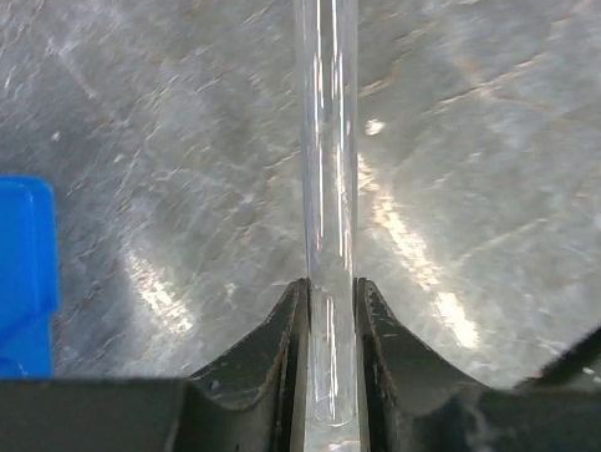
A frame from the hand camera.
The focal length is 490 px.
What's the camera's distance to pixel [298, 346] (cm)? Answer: About 9.8cm from the camera.
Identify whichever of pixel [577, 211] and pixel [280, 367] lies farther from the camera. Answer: Pixel [577, 211] is more distant.
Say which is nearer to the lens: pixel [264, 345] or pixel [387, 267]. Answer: Pixel [264, 345].
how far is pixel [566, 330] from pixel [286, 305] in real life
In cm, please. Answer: Estimated: 18.9cm.
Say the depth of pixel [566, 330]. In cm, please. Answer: It's roughly 24.1cm from the lens.
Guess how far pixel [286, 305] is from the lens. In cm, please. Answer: Looks like 12.0cm.
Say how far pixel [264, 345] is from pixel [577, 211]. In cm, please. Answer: It comes to 20.6cm.
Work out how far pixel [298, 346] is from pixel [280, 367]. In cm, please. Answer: Best guess: 1.3cm.
